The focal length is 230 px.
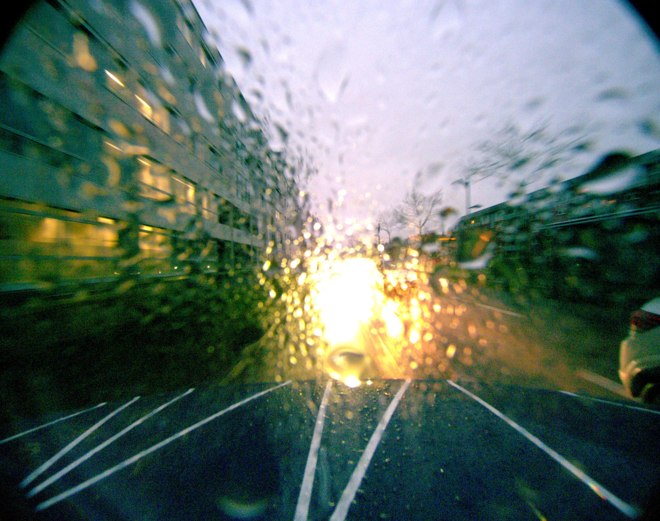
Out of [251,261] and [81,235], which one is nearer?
[81,235]

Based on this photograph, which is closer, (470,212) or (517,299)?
(517,299)

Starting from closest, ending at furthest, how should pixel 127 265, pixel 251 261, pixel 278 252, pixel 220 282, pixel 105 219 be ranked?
pixel 105 219 → pixel 127 265 → pixel 220 282 → pixel 251 261 → pixel 278 252

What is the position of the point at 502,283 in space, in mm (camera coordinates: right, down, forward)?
(8462, 1019, 11433)

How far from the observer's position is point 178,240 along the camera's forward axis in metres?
16.3

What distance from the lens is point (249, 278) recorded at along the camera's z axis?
654 inches

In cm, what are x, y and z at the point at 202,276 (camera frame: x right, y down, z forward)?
(-905, 95, 1633)

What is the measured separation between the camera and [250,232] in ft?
88.1

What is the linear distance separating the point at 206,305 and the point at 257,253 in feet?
85.9

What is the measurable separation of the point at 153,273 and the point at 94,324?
836 centimetres

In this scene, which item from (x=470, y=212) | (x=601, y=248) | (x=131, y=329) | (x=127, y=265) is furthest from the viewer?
(x=470, y=212)

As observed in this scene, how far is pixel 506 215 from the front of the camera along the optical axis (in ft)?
191

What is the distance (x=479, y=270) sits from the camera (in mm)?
13492

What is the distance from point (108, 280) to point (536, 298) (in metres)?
17.3

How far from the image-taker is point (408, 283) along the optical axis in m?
11.9

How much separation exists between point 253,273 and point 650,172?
54364 mm

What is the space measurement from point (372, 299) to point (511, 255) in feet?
207

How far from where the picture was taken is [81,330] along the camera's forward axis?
185 inches

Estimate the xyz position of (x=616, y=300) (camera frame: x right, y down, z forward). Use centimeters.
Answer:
(260, 34, 211)

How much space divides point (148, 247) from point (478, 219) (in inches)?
3178

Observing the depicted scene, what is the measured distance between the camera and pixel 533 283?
9625 mm

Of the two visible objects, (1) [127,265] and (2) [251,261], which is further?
(2) [251,261]

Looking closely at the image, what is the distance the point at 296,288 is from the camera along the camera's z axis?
41.6ft
